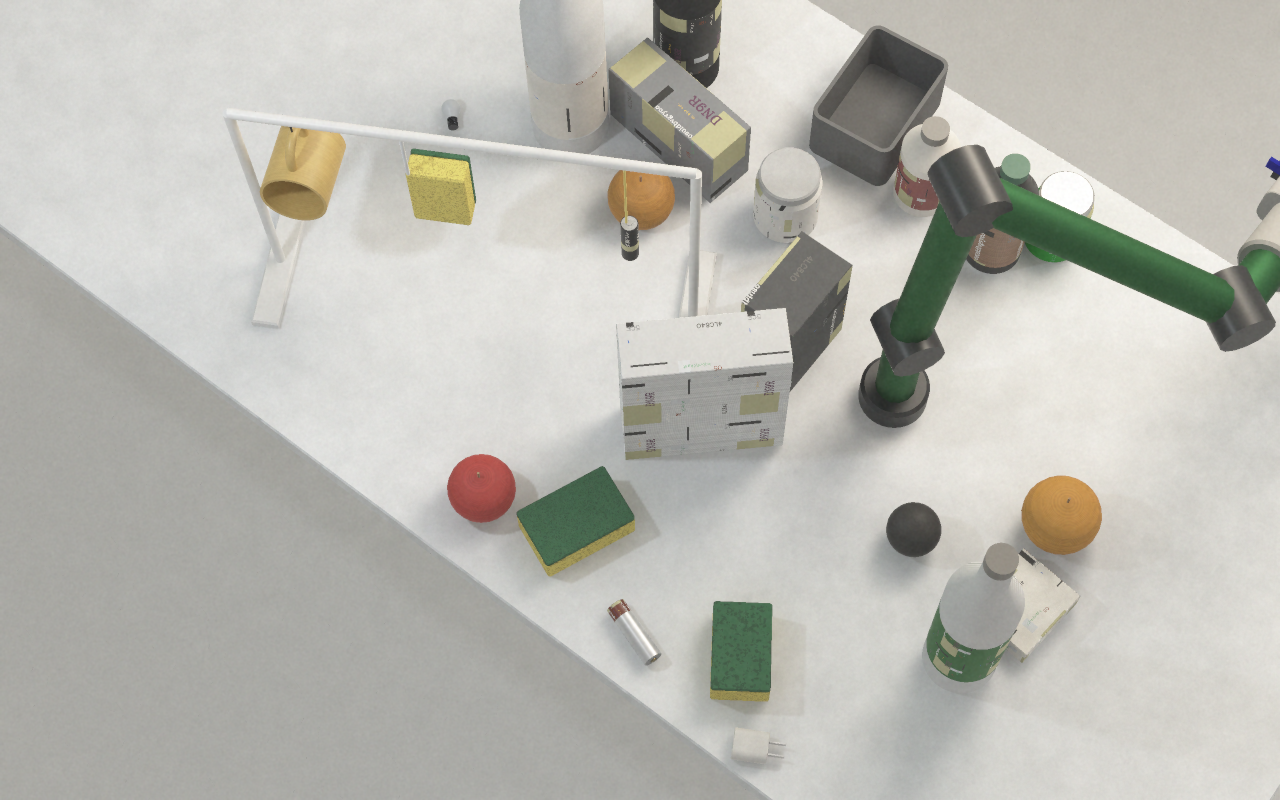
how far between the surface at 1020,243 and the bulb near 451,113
0.66m

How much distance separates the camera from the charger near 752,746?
2.09m

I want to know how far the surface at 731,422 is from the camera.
2.17m

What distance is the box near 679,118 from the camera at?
2.30m

